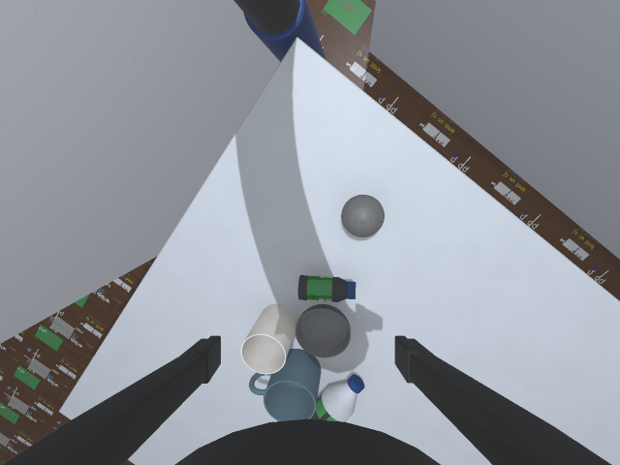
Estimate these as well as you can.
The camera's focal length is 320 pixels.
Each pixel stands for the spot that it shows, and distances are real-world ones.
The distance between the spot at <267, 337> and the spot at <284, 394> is 118 mm.
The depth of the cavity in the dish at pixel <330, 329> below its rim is 23 mm.
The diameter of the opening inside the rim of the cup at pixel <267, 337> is 70 mm.
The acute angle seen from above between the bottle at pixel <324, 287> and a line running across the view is 0°.
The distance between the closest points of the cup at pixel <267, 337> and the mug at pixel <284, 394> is 28 mm.
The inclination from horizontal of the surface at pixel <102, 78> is 90°.
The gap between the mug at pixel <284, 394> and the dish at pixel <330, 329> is 17 mm.
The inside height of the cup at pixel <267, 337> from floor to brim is 98 mm.
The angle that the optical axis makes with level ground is 73°.
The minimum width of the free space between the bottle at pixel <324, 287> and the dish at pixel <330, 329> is 14 mm.
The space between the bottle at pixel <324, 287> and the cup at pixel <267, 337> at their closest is 41 mm.
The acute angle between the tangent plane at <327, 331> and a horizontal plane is 0°.
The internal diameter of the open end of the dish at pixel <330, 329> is 95 mm.
